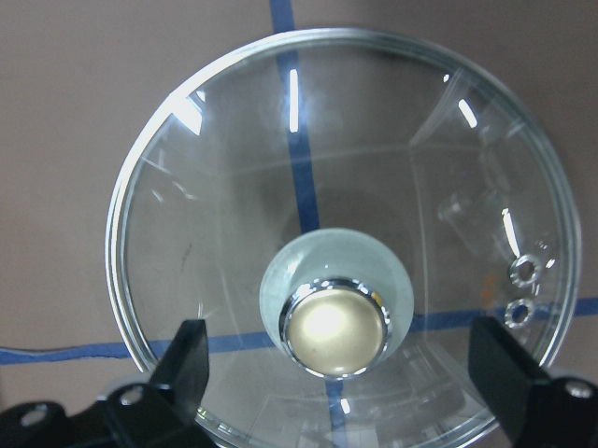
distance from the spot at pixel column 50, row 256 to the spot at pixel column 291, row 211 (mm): 136
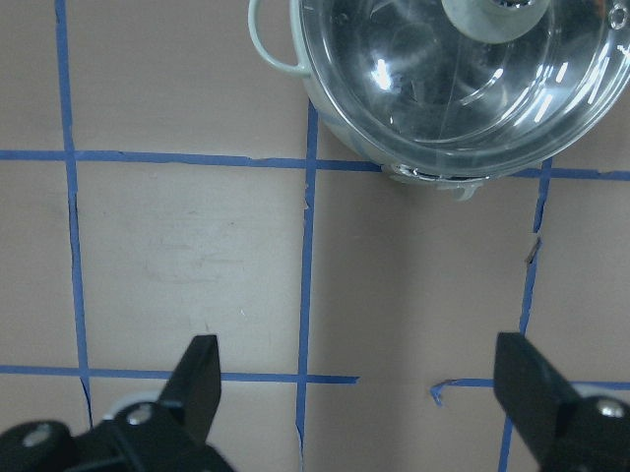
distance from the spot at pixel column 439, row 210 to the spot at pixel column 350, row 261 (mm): 104
